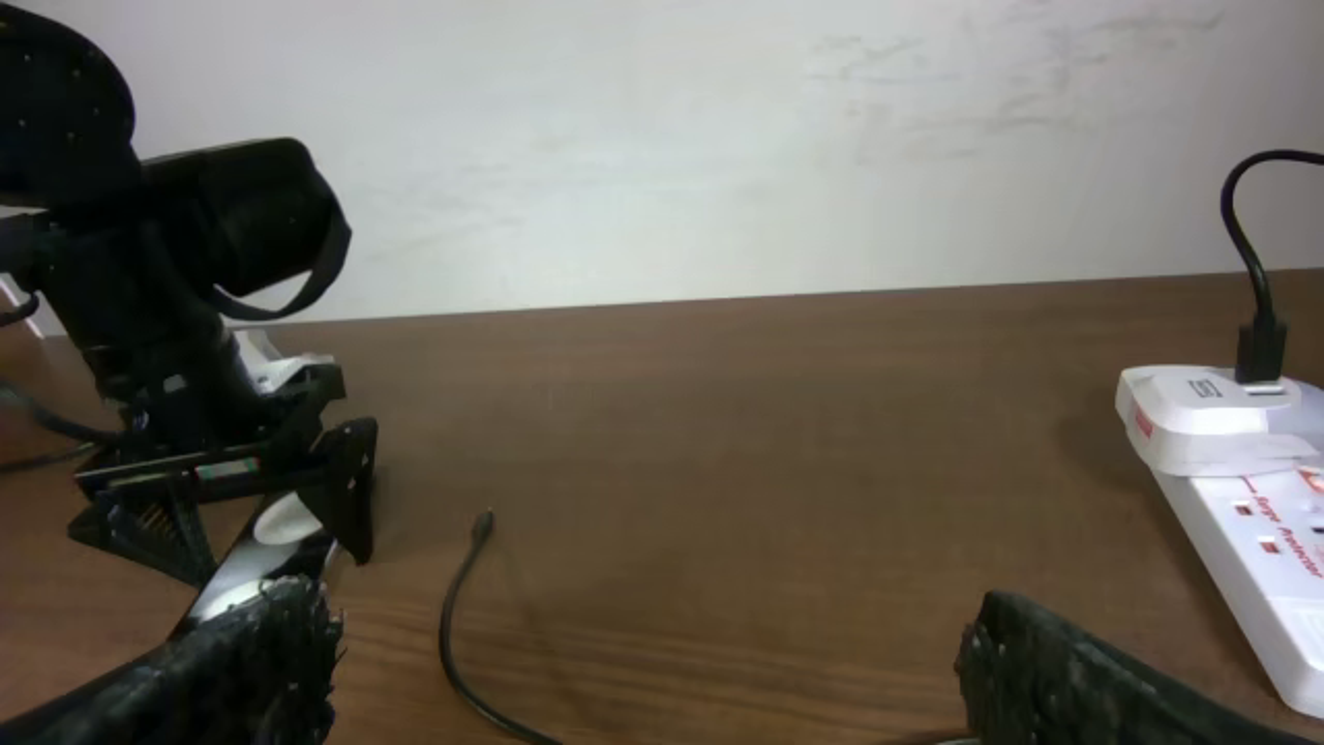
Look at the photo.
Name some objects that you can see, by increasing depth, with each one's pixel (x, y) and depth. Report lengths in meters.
white power strip: [1260, 537], 0.268 m
black cable: [1260, 284], 0.290 m

